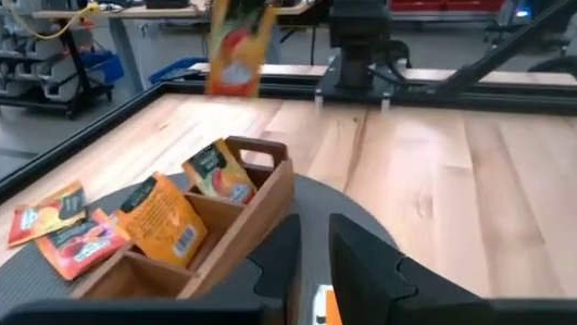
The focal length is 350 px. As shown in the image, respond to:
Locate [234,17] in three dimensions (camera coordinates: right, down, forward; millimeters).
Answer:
(-38, -101, 247)

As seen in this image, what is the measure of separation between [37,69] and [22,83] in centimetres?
31.7

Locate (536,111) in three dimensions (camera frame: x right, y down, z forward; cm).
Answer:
(35.8, -7.4, 50.9)

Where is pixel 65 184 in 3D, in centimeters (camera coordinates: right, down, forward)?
(-27.9, 2.7, 43.4)

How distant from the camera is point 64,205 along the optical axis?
1.259ft

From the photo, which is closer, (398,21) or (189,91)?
(189,91)

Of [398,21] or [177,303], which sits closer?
[177,303]

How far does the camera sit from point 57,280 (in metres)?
0.301

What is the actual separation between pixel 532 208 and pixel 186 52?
3594 millimetres

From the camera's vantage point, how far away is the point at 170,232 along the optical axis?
289 millimetres

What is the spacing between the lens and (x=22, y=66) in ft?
8.488

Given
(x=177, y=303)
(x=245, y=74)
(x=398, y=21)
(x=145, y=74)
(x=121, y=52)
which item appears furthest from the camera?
(x=398, y=21)

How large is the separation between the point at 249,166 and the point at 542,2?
12.269ft

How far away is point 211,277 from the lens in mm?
249

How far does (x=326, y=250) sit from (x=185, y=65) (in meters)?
2.898

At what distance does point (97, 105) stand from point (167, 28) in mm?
1868

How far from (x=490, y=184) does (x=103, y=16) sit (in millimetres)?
2413

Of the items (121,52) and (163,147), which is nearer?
(163,147)

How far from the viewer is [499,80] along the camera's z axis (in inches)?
23.48

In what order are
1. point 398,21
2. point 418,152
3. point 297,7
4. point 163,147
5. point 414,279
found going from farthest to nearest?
point 398,21, point 297,7, point 163,147, point 418,152, point 414,279

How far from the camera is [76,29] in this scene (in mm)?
2596

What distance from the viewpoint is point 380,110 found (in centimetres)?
55.4

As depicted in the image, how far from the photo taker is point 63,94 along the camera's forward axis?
2614mm
